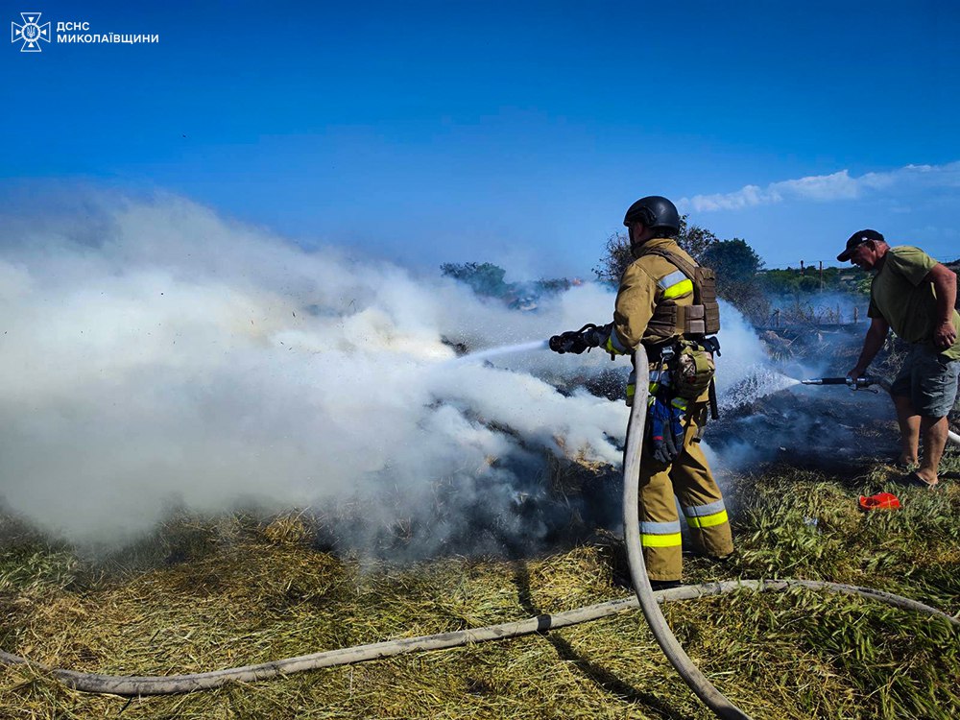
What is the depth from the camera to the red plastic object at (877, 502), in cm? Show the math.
Edges: (859, 502), (899, 500)
Real size across the view: about 36.3 cm
Apparent size = sqrt((899 - 859)^2 + (502 - 500)^2) = 40 px
Focal length: about 590 px
Distance = focal length * real size / apparent size = 590 * 36.3 / 40 = 535.4 cm
